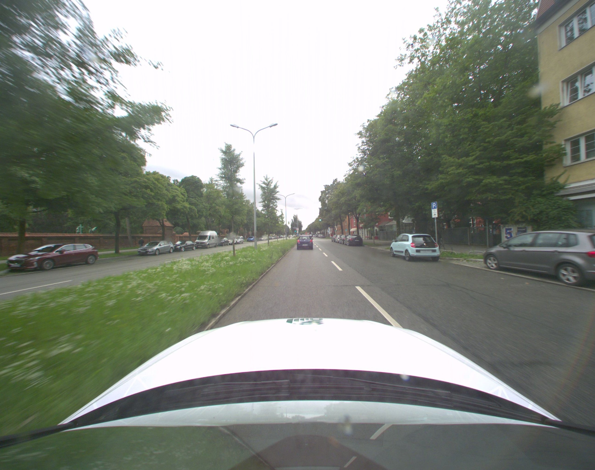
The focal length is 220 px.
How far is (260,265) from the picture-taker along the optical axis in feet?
28.6

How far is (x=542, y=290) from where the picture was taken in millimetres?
5860

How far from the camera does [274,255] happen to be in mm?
12708

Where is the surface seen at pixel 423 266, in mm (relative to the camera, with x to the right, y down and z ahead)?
(5624, 1500, 10249)

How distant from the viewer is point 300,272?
8.88 m

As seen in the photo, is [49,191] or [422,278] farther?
[422,278]

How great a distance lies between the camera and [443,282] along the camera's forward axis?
6870mm

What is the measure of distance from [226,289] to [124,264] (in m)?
15.2

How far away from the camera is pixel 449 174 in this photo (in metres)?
15.9

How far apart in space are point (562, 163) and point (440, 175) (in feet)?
18.0

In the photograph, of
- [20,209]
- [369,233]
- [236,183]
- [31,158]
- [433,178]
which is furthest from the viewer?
[369,233]

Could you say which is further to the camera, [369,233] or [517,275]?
[369,233]

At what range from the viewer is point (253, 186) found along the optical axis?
1800 centimetres

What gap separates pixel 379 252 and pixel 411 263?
6.90 meters

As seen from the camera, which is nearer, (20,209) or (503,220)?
(20,209)

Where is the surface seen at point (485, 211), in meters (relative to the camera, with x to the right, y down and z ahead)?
(12.20, -1.43, 14.76)

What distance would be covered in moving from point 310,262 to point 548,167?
14.4 metres

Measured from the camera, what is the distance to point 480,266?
33.1 ft

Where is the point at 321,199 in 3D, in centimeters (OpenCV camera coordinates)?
(446, -762, 4976)

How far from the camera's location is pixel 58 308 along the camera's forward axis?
3806mm

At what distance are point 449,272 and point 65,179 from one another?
11.2 m

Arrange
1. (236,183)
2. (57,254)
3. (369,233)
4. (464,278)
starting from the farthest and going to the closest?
(369,233) > (57,254) > (236,183) > (464,278)

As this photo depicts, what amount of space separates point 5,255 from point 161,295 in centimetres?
2764
